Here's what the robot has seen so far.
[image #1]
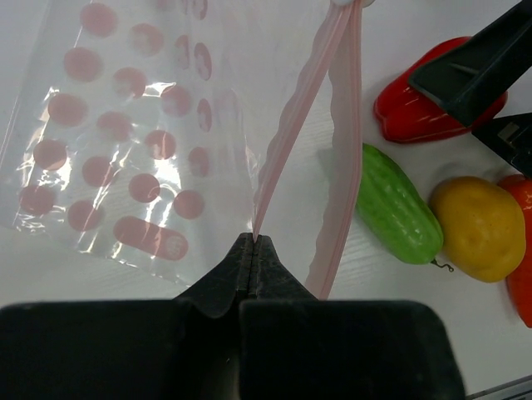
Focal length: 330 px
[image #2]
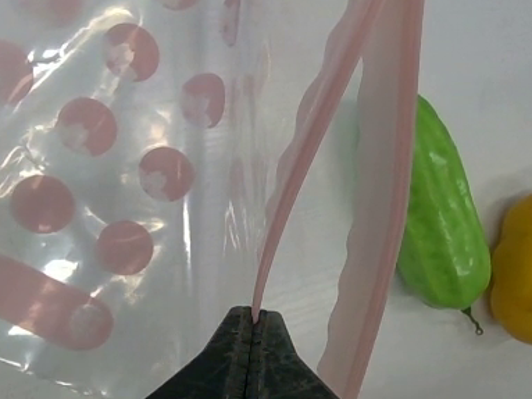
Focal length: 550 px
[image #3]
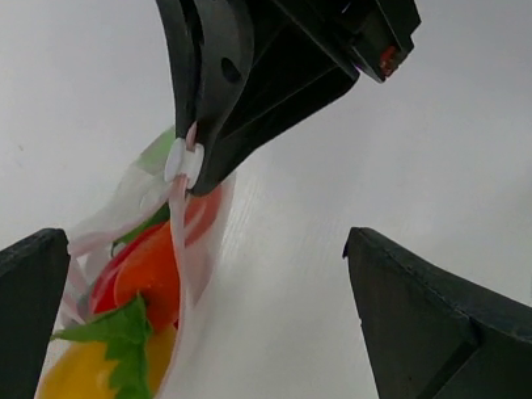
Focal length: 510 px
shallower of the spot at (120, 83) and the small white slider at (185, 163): the small white slider at (185, 163)
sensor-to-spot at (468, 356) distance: 3.2 inches
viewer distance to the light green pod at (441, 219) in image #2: 10.5 inches
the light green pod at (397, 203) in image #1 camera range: 10.1 inches
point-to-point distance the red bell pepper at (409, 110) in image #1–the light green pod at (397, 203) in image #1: 2.8 inches
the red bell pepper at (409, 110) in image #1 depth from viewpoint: 9.5 inches
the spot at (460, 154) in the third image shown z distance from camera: 21.2 inches
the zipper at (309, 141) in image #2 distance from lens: 11.4 inches
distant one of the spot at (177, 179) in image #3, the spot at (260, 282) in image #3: the spot at (260, 282) in image #3
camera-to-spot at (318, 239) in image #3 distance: 19.2 inches
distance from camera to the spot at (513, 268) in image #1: 10.4 inches
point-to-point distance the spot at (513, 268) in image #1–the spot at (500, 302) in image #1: 2.9 inches
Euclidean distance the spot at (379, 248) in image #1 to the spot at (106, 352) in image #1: 11.7 inches
